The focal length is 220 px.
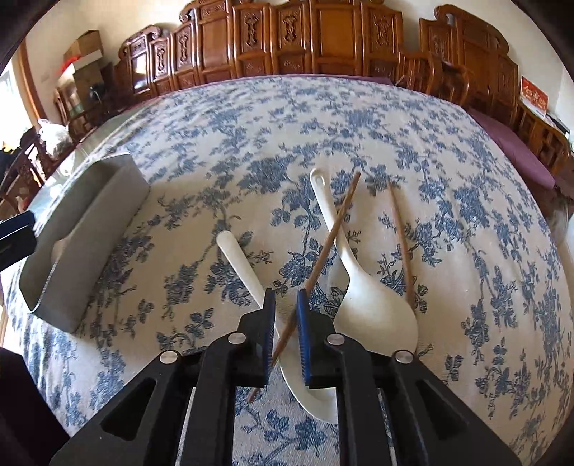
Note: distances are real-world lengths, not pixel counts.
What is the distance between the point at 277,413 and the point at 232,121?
1.237 feet

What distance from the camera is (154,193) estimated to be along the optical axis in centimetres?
22.7

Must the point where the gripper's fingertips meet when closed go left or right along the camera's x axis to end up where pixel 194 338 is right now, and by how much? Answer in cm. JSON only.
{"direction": "left", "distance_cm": 6.2}

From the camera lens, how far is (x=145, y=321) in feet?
0.453

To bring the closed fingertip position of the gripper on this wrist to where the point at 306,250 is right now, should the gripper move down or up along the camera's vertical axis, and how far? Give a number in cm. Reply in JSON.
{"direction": "up", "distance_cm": 3.0}

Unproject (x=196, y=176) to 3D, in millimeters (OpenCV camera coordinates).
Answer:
(-103, -76, 234)

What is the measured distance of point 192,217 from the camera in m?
0.196

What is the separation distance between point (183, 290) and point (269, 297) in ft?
0.263

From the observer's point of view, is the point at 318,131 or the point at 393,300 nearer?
the point at 393,300

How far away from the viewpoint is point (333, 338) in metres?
0.077

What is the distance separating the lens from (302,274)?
0.500 ft

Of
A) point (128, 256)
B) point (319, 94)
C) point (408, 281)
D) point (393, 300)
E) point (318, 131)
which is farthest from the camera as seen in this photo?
point (319, 94)

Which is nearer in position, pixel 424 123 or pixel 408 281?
pixel 408 281

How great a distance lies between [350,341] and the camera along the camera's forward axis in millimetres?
75

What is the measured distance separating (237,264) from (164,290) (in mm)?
65

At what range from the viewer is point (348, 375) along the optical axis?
0.189ft

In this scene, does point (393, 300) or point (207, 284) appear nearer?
point (393, 300)

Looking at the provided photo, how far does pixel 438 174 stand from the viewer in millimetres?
207

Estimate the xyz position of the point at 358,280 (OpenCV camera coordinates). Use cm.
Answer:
(4.6, 2.4, 13.3)

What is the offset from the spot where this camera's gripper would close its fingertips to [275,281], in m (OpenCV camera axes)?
(-0.008, -0.009, 0.022)

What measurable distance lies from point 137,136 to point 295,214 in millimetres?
432

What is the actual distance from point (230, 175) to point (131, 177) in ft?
0.375

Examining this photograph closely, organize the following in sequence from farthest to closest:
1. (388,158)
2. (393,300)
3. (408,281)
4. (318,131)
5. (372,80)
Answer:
1. (372,80)
2. (318,131)
3. (388,158)
4. (408,281)
5. (393,300)

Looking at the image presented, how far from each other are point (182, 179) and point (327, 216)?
17.5cm

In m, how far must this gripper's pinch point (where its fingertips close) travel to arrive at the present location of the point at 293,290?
0.018

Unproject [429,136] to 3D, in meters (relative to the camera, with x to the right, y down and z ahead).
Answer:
(0.225, -0.164, 0.262)

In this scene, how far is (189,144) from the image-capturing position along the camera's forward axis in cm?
28.8
